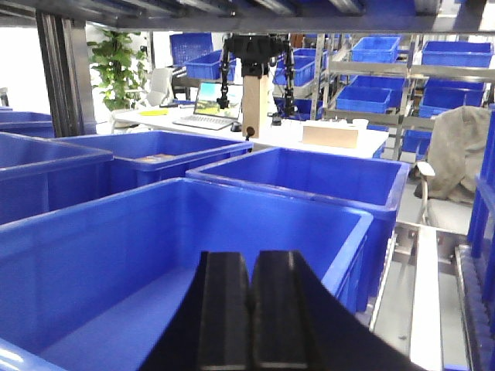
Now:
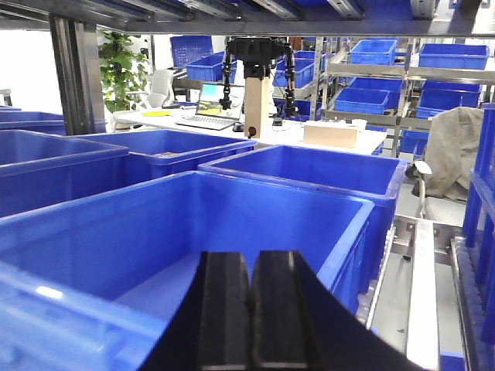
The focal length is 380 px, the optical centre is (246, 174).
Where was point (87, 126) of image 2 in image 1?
[76, 127]
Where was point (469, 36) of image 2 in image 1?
[473, 33]
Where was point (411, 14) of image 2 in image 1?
[415, 9]
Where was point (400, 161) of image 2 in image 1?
[402, 166]
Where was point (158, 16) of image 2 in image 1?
[149, 12]
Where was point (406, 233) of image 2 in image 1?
[408, 240]
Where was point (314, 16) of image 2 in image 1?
[312, 12]
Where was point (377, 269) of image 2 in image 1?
[378, 281]
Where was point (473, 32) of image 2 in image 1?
[480, 28]
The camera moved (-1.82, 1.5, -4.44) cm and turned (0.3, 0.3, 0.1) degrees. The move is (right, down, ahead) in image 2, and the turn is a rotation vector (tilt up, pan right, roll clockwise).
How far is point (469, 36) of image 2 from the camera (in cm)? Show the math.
Match in image 1: (473, 33)
Lens distortion: small
With the camera's turn undone = (473, 33) rotated by (-0.3, -0.3, -0.1) degrees = (470, 35)
Shift in x = 470 - 469 = 1 px, too small to triangulate
Estimated depth ~ 80.9 cm
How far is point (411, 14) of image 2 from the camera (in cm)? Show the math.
Match in image 1: (415, 9)
Lens distortion: small
With the camera's turn undone = (415, 9) rotated by (-0.3, -0.3, -0.1) degrees = (412, 11)
Shift in y = 11 - 14 = -3 px, too small to triangulate
Estimated depth ~ 81.3 cm
